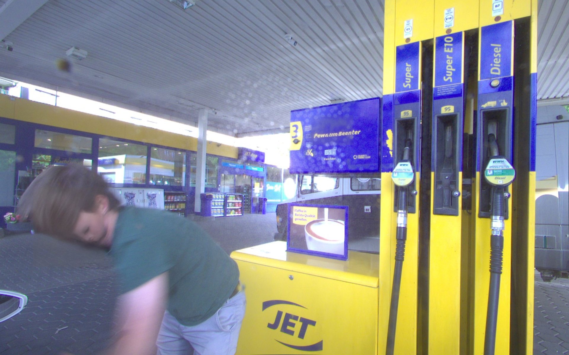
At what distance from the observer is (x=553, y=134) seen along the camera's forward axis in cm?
111

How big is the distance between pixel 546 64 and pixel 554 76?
12 cm

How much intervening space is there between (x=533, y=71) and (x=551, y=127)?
23 centimetres

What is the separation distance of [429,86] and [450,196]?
1.48 ft

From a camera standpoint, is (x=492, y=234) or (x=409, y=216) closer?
(x=492, y=234)

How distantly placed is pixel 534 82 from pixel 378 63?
1.82 feet

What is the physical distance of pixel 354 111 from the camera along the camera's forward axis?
4.25 ft

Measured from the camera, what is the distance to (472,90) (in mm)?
1237

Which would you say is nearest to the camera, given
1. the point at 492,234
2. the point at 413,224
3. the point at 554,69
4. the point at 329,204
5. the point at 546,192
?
the point at 546,192

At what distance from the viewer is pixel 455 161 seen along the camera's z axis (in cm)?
126

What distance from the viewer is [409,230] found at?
16.2 ft

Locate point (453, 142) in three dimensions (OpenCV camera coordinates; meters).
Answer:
(0.71, -0.16, 1.23)

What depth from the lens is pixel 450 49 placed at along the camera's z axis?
3.55 feet

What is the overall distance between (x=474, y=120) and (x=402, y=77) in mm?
310

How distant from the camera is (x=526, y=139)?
1.16 m

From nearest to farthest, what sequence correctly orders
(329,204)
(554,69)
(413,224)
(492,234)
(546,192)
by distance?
1. (546,192)
2. (554,69)
3. (492,234)
4. (413,224)
5. (329,204)

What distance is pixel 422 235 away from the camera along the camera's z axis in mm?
4789

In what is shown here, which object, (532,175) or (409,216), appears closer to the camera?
(532,175)

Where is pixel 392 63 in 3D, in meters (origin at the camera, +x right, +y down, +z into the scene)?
(0.43, -0.46, 1.17)

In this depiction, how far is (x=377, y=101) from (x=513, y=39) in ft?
1.84

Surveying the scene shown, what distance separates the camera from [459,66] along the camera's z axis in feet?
4.07

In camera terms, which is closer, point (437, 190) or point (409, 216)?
point (437, 190)

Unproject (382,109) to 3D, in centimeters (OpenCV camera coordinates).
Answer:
(40, -30, 120)
